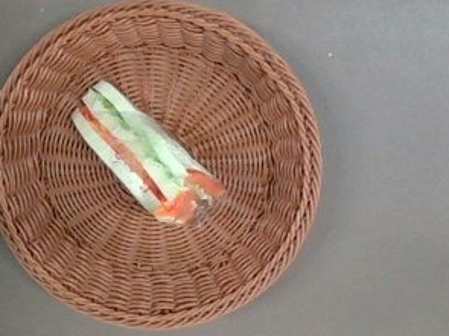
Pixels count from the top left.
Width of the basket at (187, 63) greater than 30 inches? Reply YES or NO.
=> NO
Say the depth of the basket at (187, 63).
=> 21.1 inches
